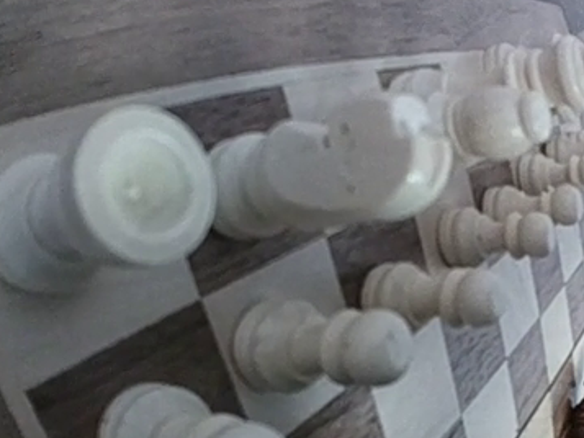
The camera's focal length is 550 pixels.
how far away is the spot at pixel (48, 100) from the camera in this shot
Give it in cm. 7.0 cm.
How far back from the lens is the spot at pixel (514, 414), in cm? 15.6 cm.
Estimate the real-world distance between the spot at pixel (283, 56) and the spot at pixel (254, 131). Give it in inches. 0.7 in.
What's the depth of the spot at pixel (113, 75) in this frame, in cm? 7.8 cm.
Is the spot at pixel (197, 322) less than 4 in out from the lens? Yep.
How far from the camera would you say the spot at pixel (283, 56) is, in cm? 10.2 cm.
